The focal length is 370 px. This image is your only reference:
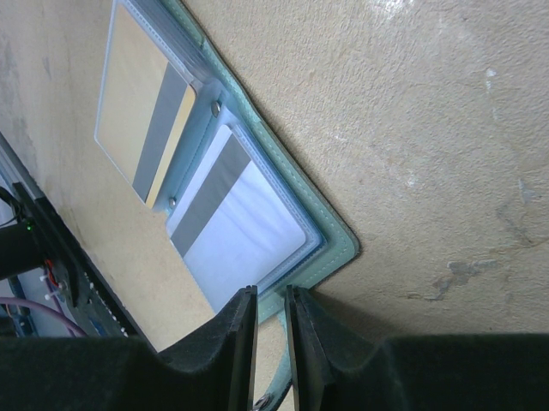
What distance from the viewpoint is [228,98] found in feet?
0.471

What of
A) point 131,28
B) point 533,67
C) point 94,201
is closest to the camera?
point 533,67

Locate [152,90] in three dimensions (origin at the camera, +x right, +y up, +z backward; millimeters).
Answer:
(-52, 49, -159)

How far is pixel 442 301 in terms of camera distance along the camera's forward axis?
108mm

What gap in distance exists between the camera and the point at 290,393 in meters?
0.183

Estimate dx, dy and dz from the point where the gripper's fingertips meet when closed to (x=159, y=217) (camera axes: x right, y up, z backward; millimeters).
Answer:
(-70, 30, -85)

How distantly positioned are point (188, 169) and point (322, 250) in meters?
0.081

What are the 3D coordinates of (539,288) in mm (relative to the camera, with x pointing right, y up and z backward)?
(64, -20, -89)

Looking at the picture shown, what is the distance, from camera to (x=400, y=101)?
100 millimetres

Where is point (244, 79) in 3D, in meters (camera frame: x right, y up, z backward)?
(-0.011, 0.048, -0.141)

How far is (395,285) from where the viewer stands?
0.389ft

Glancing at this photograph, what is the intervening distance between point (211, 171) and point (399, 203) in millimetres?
79

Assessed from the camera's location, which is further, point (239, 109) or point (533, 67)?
point (239, 109)

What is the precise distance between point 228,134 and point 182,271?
0.118 m

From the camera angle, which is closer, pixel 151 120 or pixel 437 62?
pixel 437 62

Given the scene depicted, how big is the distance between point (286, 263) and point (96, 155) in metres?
0.205

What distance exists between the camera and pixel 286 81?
12.7 cm

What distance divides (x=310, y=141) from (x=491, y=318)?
0.075m

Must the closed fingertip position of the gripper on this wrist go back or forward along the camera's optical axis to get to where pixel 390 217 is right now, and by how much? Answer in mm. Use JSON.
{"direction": "back", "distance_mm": 33}

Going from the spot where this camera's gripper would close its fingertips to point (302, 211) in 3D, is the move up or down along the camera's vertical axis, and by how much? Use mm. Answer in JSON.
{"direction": "up", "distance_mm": 36}

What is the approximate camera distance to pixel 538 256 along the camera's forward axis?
87 millimetres

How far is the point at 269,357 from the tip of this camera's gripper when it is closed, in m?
0.055

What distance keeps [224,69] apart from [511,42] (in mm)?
96

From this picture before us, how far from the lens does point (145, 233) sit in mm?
255

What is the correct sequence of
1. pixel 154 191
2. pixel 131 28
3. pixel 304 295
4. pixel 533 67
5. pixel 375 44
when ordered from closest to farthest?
pixel 533 67 → pixel 375 44 → pixel 304 295 → pixel 131 28 → pixel 154 191

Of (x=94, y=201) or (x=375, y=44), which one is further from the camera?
(x=94, y=201)

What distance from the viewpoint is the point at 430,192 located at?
0.333 ft
